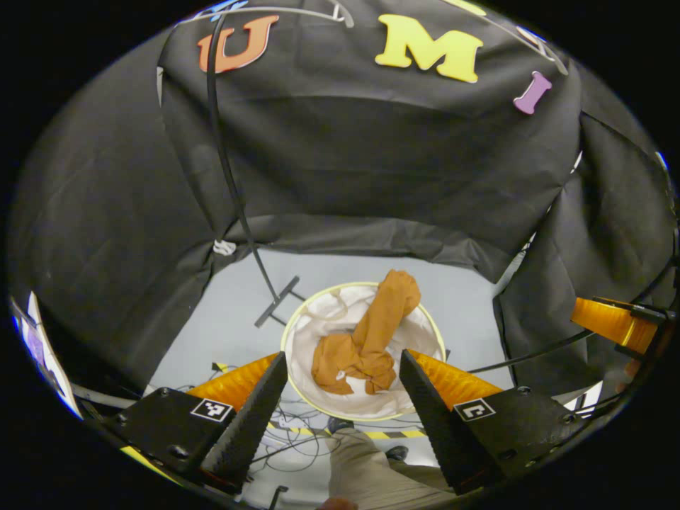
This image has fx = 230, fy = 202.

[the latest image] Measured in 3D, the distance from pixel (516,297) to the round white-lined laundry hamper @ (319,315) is 93.6 cm.
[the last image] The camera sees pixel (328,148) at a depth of 68.2 cm.
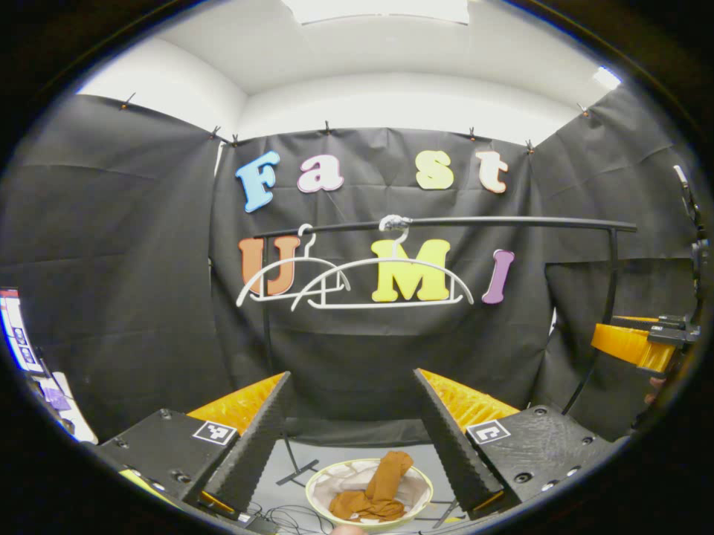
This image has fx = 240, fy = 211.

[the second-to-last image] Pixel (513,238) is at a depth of 84.7 cm.
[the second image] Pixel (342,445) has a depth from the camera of 95.4 cm.
